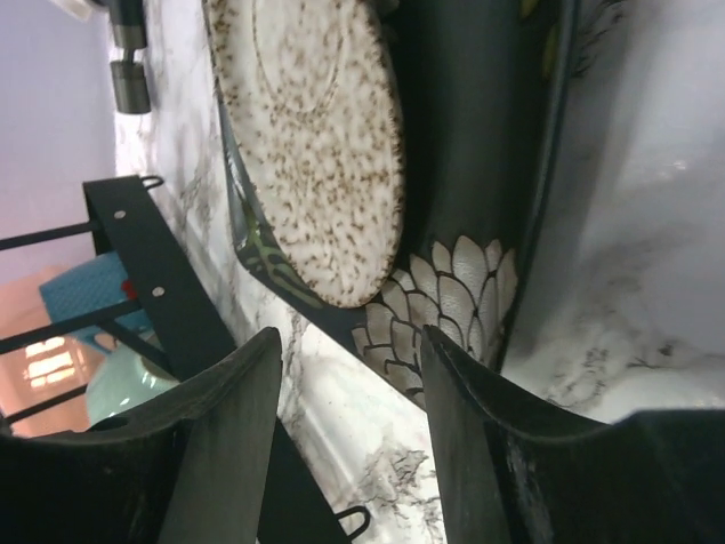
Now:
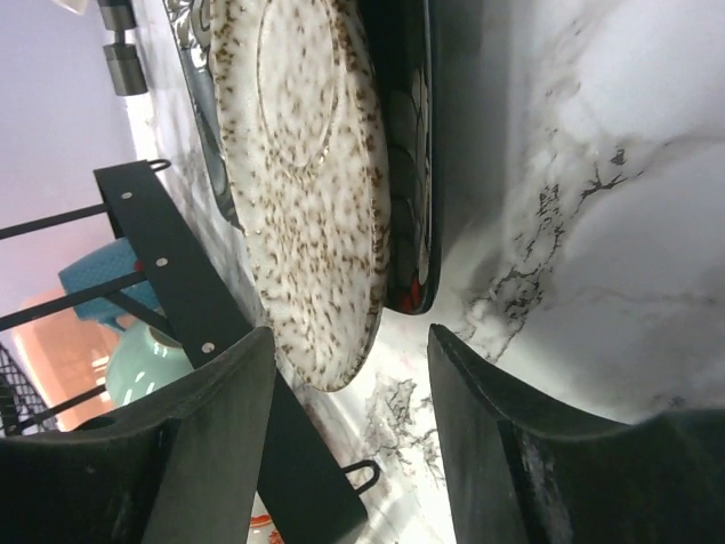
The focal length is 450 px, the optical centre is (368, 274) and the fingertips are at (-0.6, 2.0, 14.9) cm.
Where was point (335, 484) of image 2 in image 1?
[327, 526]
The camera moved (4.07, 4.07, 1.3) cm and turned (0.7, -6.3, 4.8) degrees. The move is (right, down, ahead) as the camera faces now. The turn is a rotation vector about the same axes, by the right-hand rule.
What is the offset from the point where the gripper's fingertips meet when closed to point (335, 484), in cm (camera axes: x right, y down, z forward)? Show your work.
In image 1: (327, 526)
Lens distortion: small
Corrected for the turn = (327, 526) rotated by (-0.7, 6.3, -4.8) degrees = (398, 533)
Shift in x = 398 - 335 = 63 px
Pixels from centre = 398 - 368 = 30 px
Depth = (focal length × move right - pixels from centre × move ahead) / shift = (450 × 4.07 - 30 × 1.3) / 63 = (1831.5 - 39) / 63 = 1792.5 / 63 = 28.5 cm
Right of the camera = (x - centre x) × depth / focal length = (335 - 368) × 28.5 / 450 = -2.1 cm
Down from the camera = (y - centre y) × depth / focal length = (484 - 274) × 28.5 / 450 = 13.3 cm
Offset = (right, down, depth) - fingertips = (-2.1, 13.3, 28.5) - (-0.6, 2.0, 14.9) = (-1.5, 11.3, 13.6) cm
Is that point where the fingertips would close? no
